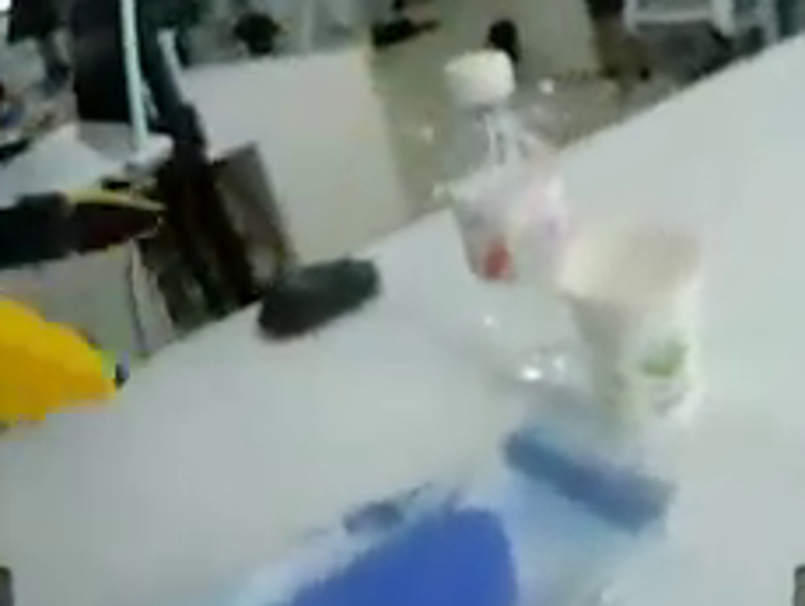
I'm wondering how far the black mouse near (316, 292) is from the paper cup near (628, 274). Use inches. -> Roughly 11.0 inches in a straight line.
